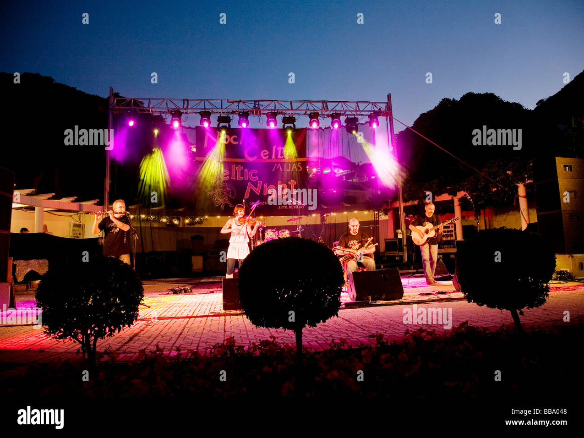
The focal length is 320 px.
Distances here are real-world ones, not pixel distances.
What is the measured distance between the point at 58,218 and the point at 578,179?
24528 mm

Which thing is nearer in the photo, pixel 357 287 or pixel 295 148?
pixel 357 287

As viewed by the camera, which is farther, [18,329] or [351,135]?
[351,135]

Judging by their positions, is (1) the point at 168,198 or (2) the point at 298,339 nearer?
(2) the point at 298,339

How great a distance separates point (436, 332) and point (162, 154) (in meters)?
13.5

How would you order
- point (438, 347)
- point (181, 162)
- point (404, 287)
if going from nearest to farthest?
point (438, 347), point (404, 287), point (181, 162)

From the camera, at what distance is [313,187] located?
15132mm

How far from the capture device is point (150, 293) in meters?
10.1

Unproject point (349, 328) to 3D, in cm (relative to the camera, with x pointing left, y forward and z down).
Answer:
(-85, 476, 163)

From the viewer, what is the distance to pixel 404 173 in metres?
17.8

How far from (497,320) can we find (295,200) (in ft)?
32.0

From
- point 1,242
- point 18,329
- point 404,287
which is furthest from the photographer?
point 404,287

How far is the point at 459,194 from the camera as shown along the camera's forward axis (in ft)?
54.3

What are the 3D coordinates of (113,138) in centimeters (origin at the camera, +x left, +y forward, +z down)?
(719, 1288, -326)

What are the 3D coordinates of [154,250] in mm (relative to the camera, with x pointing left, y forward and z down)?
(7012, 16333, 1596)

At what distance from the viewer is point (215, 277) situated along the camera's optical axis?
1593 cm

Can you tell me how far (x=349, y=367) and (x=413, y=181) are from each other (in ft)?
53.8

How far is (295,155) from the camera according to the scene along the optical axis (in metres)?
14.7

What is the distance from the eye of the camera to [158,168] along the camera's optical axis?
1441 cm

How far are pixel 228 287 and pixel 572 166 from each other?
10.4m

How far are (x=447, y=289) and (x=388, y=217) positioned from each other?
11.8m

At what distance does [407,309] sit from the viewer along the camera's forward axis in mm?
6265

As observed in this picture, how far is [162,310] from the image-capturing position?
688 centimetres
